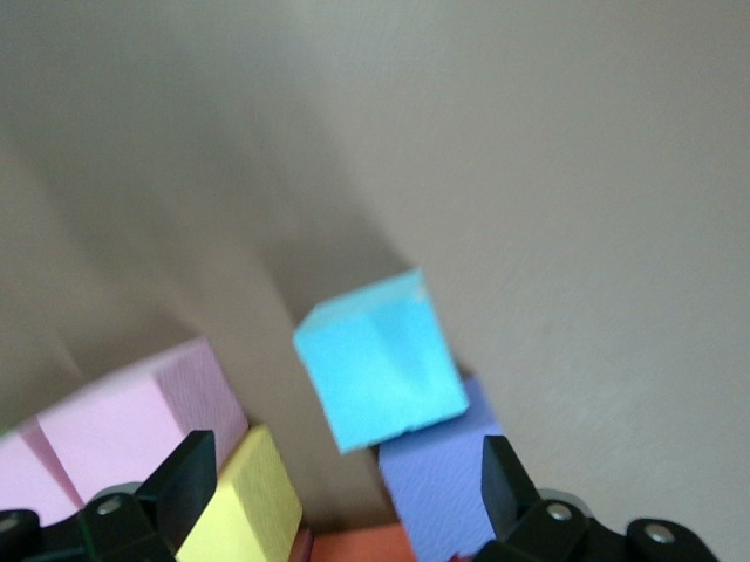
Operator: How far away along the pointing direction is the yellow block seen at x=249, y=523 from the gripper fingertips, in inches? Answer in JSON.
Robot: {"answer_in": 1.8}
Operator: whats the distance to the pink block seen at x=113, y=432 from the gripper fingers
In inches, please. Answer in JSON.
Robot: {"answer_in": 4.7}
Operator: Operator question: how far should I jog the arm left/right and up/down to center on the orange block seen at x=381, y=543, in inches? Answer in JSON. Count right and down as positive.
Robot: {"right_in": 0.5, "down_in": 3.8}
